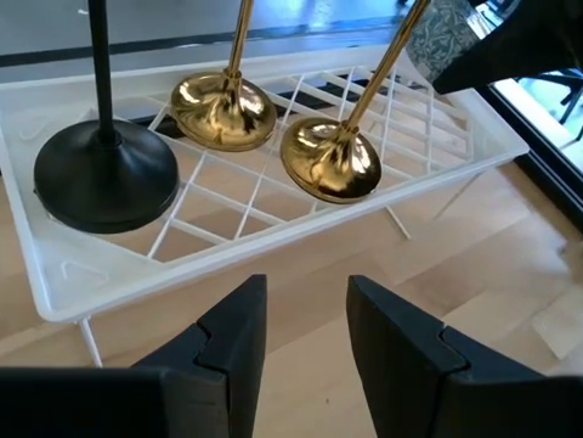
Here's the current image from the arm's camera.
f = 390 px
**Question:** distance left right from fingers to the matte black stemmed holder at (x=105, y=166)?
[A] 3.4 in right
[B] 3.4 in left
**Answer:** [B]

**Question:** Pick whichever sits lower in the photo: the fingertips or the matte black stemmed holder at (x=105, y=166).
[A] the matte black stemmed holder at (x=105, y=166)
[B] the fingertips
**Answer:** [B]

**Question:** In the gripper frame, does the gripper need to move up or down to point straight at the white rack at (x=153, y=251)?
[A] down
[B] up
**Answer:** [A]

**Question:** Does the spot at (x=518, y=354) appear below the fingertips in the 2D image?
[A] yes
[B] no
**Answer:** [A]

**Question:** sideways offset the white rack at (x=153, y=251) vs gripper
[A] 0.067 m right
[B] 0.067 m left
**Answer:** [B]

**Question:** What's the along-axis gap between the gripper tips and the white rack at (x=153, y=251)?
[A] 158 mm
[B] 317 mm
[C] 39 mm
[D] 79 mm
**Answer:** [D]

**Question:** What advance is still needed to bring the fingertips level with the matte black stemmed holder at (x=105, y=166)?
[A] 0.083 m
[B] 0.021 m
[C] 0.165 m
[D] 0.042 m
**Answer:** [A]

